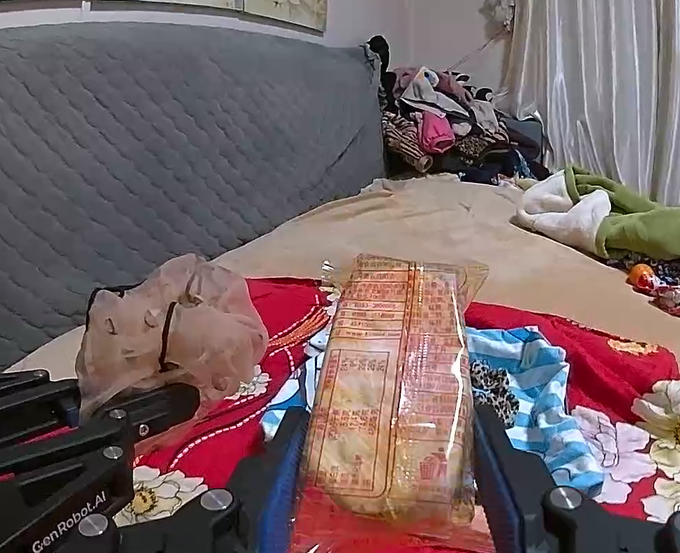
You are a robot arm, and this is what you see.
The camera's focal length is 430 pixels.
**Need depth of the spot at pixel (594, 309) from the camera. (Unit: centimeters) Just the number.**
69.8

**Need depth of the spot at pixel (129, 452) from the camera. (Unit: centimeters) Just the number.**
12.9

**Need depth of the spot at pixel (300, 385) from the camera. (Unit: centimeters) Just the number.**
47.9

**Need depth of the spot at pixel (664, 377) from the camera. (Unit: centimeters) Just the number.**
40.5

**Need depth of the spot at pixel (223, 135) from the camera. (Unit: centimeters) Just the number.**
104.1

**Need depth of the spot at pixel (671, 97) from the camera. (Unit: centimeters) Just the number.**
181.5

